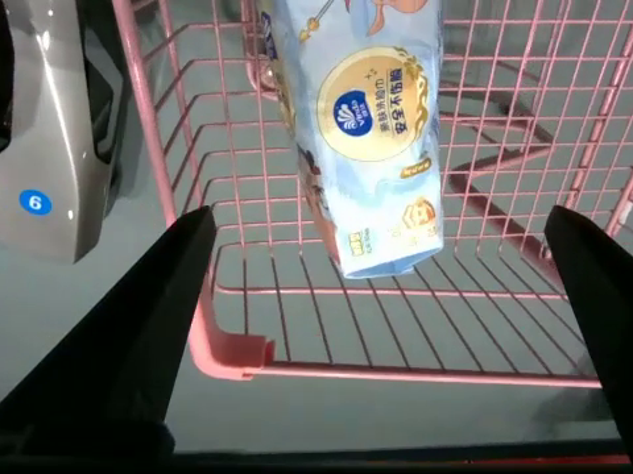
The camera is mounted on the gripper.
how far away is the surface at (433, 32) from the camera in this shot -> 0.196 m
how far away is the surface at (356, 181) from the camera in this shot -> 0.229 m
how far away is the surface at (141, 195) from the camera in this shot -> 0.946 m
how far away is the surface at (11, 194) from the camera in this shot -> 0.779 m
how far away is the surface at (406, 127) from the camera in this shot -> 0.216 m
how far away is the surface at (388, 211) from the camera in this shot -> 0.245 m
